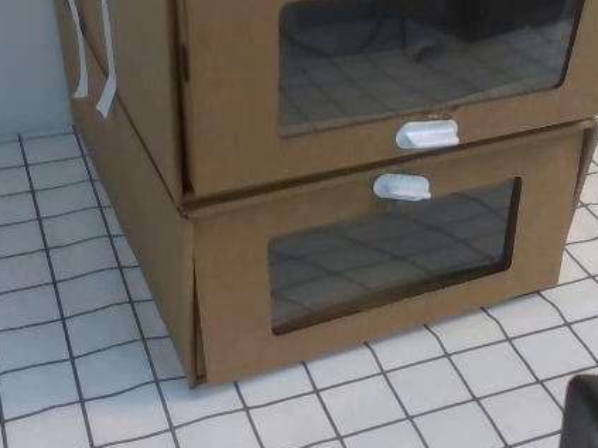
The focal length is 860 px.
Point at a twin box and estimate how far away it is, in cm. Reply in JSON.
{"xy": [334, 106], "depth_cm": 45.5}
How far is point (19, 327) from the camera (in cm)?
58.3
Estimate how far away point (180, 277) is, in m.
0.494
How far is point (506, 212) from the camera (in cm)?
57.4
